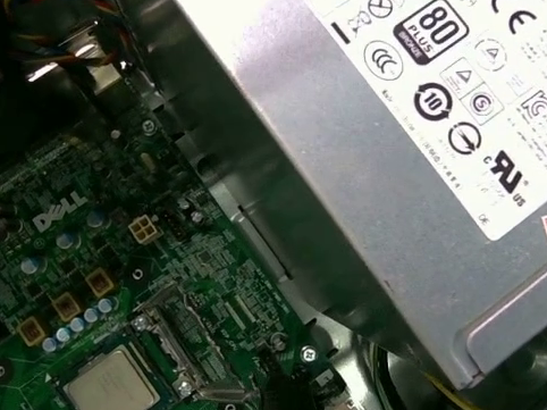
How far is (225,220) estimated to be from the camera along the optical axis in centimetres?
21.4

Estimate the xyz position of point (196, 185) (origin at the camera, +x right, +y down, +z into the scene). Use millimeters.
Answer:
(-37, -9, 215)

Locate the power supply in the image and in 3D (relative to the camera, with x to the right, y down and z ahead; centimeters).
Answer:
(410,105), at (2.3, -1.7, 7.8)

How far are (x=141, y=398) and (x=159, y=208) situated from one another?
3.37 inches

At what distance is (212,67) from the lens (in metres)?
0.08

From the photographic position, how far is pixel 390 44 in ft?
0.26

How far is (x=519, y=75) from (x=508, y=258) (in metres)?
0.03

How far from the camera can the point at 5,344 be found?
19.8 cm

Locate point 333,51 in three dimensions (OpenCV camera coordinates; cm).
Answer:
(1.0, -2.7, 7.9)

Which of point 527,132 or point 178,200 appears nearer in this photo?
point 527,132

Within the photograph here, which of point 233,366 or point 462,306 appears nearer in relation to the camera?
point 462,306

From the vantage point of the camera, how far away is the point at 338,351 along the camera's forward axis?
218 mm

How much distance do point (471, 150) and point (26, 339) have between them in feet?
0.64

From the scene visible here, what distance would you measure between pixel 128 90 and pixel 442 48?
15.9cm

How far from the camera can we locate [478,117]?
7.9 centimetres

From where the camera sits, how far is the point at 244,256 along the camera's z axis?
0.21 metres

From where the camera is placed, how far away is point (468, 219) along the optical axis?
2.99 inches

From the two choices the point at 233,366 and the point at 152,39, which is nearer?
the point at 152,39
